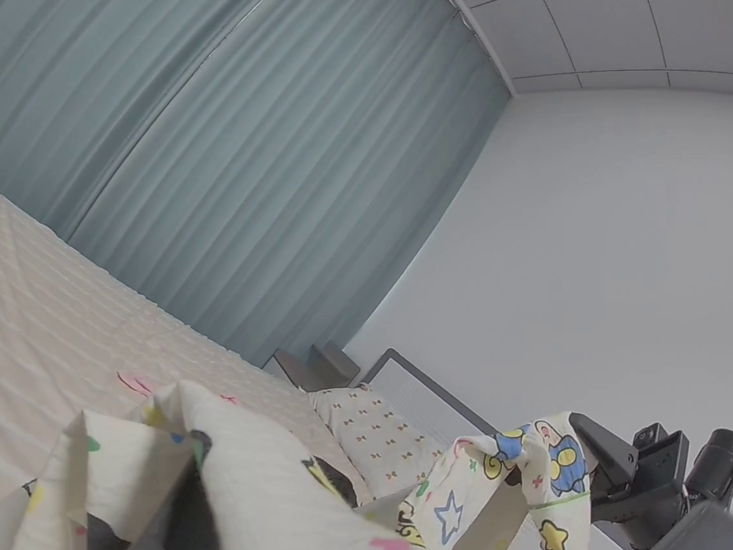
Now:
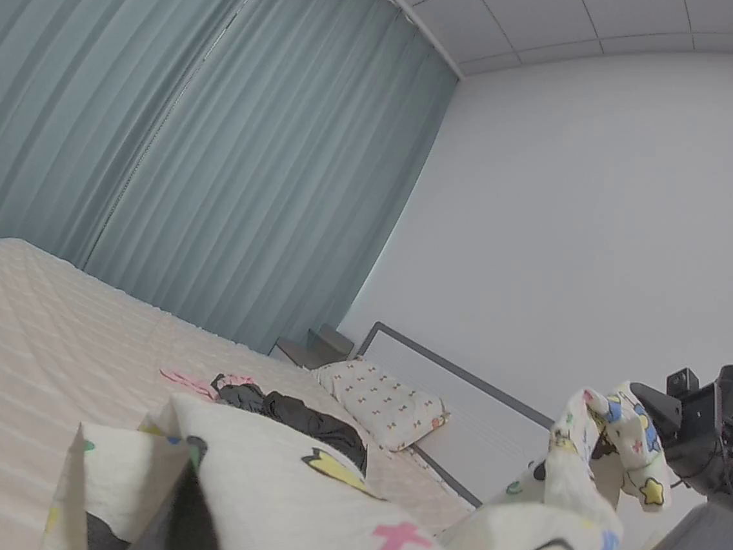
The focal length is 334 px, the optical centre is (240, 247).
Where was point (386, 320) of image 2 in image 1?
[400, 348]
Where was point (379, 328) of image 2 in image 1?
[390, 355]
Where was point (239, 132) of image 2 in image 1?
[265, 111]
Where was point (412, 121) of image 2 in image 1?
[457, 132]
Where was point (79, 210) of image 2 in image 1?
[73, 173]
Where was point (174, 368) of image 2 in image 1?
[138, 371]
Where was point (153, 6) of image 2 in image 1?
out of view
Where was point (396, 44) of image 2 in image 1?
[449, 47]
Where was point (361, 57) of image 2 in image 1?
[411, 52]
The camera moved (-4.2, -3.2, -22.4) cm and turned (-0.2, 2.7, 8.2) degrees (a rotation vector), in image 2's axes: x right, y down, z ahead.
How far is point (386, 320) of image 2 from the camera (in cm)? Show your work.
Match in image 1: (400, 348)
Lens distortion: too large to triangulate
Depth by eye ≈ 194.2 cm
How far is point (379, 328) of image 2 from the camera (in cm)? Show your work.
Match in image 1: (390, 355)
Lens distortion: too large to triangulate
Depth by eye ≈ 193.2 cm
